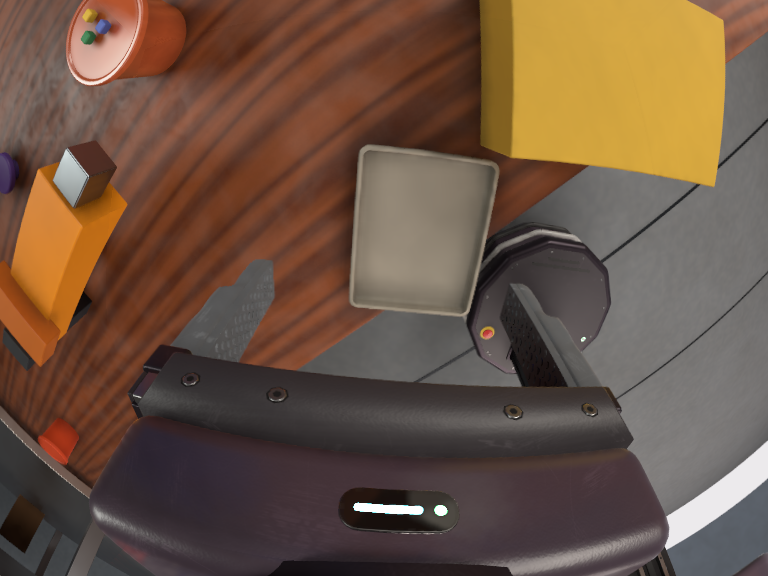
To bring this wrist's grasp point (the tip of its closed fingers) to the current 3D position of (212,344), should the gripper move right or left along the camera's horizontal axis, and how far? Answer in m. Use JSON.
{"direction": "left", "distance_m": 0.056}

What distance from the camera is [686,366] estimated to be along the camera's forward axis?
5.004 feet

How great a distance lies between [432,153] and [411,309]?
0.573 feet

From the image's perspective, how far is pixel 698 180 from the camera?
236mm

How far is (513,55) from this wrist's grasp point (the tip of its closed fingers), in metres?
0.198

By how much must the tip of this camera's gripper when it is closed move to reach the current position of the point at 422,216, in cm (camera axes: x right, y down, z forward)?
(3.7, -7.6, 20.1)

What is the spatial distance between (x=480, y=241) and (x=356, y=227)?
13.2 cm

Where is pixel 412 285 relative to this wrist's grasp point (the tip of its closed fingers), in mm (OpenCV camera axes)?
(30, -4, 240)

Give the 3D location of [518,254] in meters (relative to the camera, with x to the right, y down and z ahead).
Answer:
(0.388, -0.097, 0.968)

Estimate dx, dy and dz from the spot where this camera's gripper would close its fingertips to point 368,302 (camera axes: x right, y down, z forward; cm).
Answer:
(-2.1, 1.6, 24.2)

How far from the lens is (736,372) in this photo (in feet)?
5.193

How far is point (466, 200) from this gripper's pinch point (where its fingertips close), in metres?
0.228

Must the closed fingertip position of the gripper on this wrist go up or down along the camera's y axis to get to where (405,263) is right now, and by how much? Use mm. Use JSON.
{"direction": "up", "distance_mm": 28}

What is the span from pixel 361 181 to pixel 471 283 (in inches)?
6.46

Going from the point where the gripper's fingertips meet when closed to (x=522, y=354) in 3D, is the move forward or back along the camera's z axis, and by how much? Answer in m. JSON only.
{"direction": "back", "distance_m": 0.028}

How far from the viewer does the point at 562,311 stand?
105.0 centimetres

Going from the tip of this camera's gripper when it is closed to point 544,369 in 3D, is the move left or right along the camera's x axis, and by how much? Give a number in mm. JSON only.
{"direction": "right", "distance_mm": 54}

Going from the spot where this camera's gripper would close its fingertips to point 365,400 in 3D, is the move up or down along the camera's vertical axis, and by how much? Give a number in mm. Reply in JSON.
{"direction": "down", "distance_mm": 22}

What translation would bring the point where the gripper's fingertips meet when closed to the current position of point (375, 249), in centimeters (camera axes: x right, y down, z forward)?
(-1.2, -4.3, 22.0)

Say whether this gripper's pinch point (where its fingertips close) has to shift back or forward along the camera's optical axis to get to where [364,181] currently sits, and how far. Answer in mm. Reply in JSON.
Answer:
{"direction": "forward", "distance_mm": 184}
